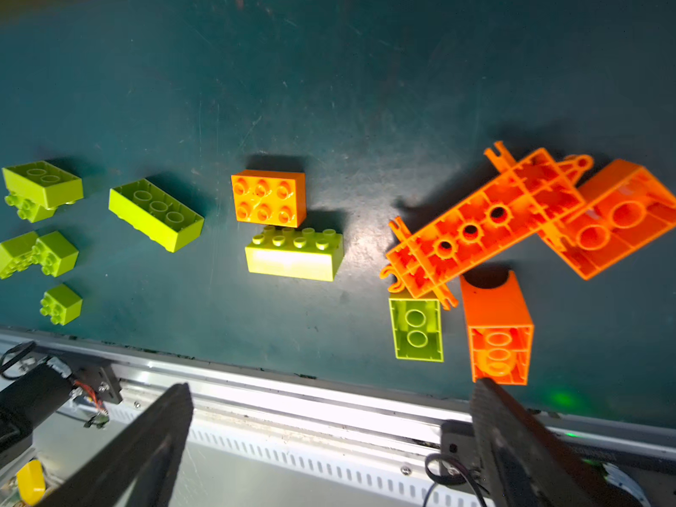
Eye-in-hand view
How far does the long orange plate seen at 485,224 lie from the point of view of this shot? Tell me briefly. Depth: 6.7 in.
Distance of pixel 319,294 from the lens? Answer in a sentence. I'd say 9.4 in.
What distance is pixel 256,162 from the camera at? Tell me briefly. About 8.0 in.
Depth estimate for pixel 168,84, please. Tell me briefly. Close to 7.7 in.
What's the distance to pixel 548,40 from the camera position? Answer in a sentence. Pixel 548,40 sits about 5.5 in away.
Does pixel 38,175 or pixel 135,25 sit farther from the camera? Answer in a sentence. The more distant is pixel 38,175.
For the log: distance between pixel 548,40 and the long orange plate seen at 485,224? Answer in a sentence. It comes to 3.5 in.
